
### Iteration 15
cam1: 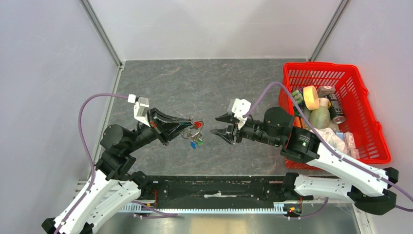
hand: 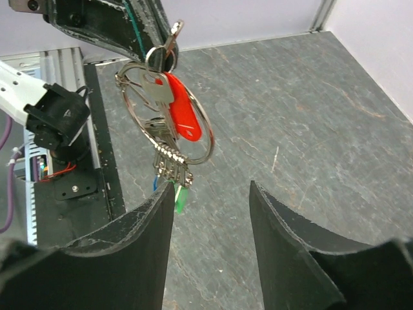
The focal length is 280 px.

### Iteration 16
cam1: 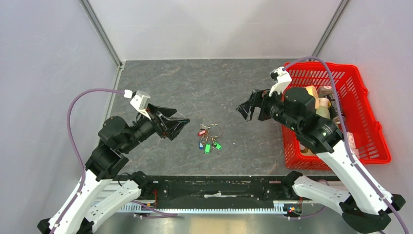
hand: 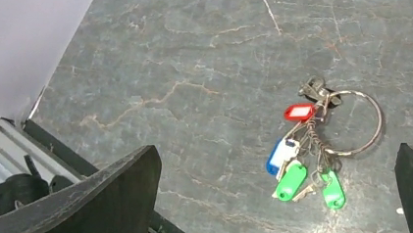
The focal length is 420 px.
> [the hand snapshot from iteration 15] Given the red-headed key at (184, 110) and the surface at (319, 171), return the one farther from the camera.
surface at (319, 171)
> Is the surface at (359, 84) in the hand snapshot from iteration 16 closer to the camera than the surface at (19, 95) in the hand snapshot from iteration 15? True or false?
false
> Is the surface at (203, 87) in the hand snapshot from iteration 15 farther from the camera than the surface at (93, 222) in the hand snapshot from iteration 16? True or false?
true
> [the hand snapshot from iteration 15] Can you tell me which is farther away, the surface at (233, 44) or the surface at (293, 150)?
surface at (233, 44)
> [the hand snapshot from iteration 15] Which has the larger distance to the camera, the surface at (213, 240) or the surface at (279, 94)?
surface at (279, 94)
